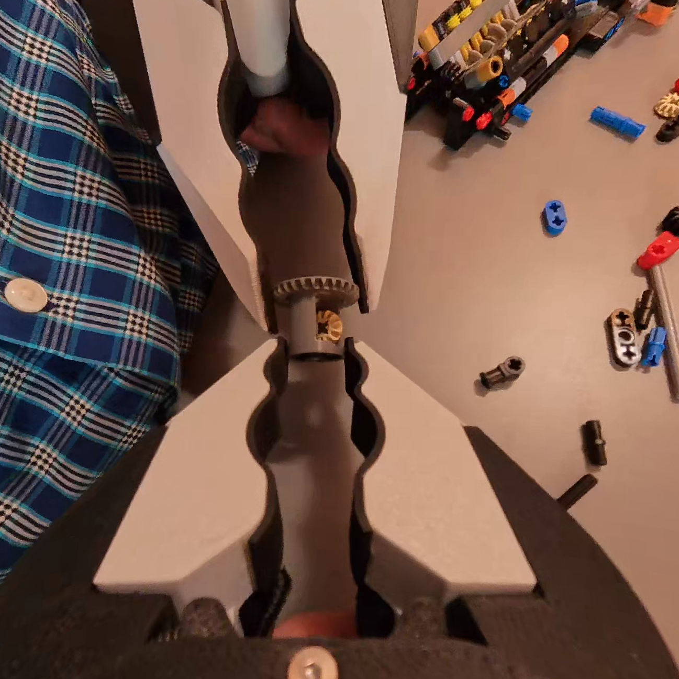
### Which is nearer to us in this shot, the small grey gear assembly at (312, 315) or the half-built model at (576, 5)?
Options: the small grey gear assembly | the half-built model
the small grey gear assembly

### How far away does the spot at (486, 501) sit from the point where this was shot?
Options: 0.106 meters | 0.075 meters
0.075 meters

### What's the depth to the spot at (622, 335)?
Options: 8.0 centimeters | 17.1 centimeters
17.1 centimeters

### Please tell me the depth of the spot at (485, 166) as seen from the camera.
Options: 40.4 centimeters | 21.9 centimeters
21.9 centimeters

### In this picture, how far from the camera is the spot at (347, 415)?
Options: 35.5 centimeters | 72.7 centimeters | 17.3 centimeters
17.3 centimeters

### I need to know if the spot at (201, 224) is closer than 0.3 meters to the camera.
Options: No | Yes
Yes

